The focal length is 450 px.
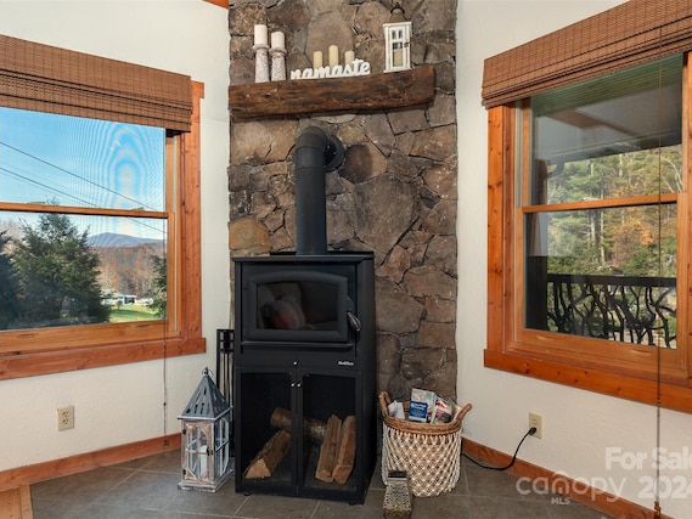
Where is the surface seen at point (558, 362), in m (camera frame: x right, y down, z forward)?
(1.04, 0.51, 2.22)

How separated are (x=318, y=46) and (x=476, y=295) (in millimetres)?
1822

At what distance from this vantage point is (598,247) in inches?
87.1

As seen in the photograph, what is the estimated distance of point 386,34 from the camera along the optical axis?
2.63 metres

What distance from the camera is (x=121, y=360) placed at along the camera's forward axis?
2.56 m

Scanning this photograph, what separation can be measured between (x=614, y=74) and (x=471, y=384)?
1.74 meters

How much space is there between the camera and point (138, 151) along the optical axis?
107 inches

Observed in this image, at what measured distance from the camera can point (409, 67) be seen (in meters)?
2.63

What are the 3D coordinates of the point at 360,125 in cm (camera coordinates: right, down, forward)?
(9, -81, 274)

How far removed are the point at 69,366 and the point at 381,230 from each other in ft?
6.15

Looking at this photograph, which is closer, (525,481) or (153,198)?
(525,481)

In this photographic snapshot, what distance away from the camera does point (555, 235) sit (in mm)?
2372

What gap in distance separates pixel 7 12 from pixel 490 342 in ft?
9.90

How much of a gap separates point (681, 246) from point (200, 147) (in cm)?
259

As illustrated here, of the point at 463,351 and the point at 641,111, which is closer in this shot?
the point at 641,111

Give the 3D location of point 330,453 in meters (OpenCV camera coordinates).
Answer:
(-0.08, 0.96, 2.22)

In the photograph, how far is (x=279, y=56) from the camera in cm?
281

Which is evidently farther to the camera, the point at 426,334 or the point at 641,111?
the point at 426,334

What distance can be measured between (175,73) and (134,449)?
223cm

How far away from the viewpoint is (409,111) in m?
2.69

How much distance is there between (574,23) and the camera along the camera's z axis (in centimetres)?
211
